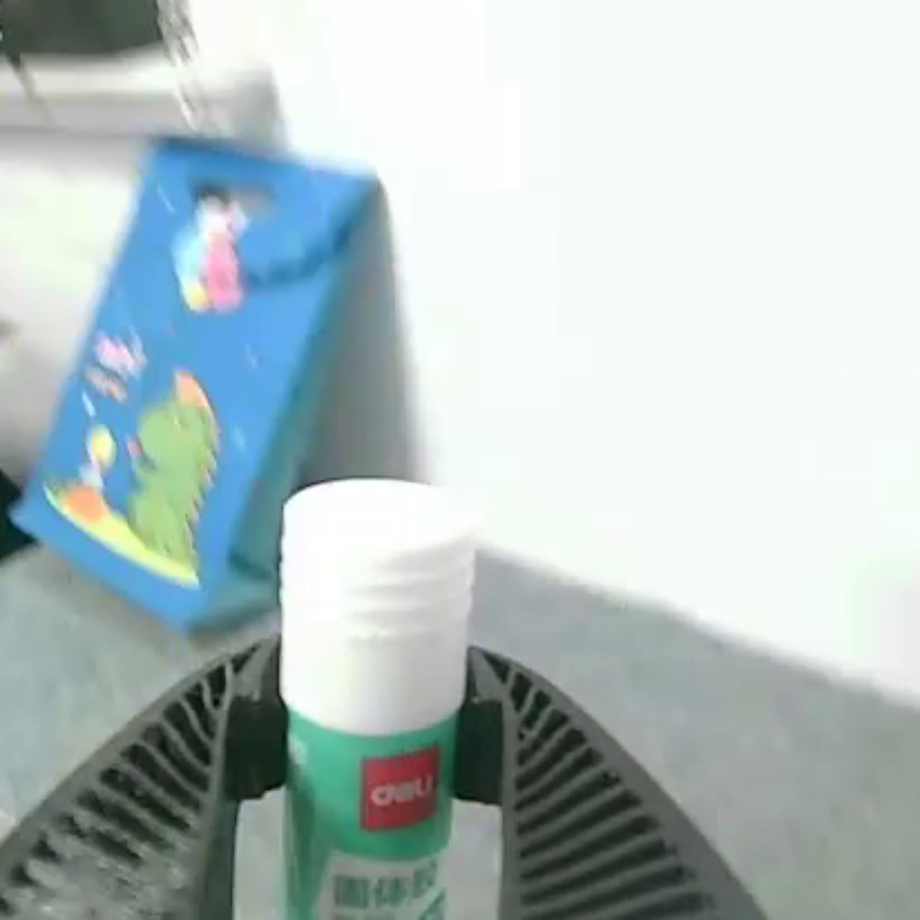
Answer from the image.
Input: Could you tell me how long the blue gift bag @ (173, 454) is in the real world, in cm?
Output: 26.5 cm
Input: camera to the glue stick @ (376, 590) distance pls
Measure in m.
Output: 0.108 m
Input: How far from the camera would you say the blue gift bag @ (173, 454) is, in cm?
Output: 57.9 cm
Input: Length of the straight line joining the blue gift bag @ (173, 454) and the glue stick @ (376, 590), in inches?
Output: 19.4 in
